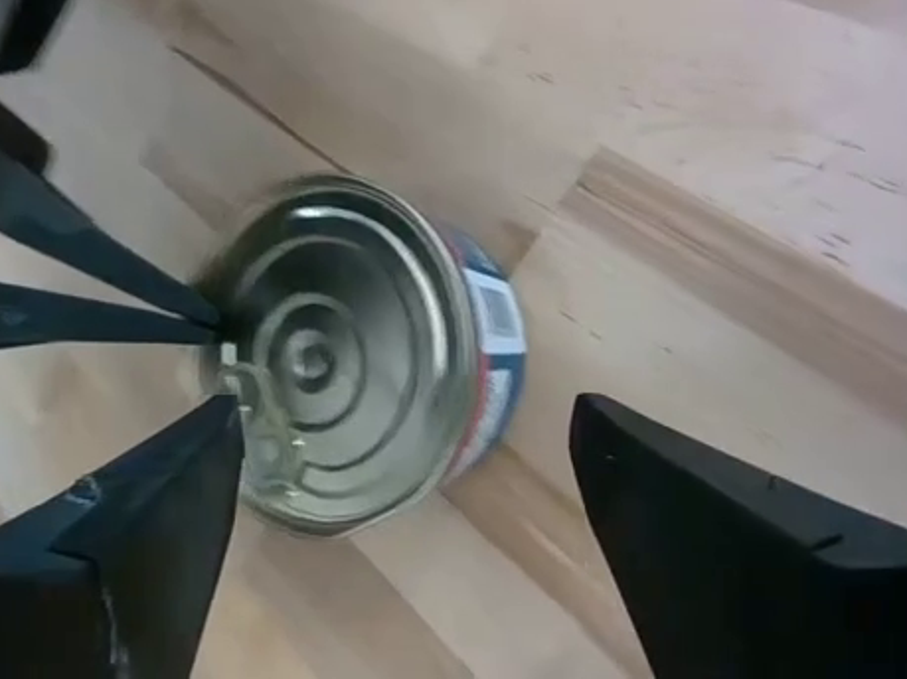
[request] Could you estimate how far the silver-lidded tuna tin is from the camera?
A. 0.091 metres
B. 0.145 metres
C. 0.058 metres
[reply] B
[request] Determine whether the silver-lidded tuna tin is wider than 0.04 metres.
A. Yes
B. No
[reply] A
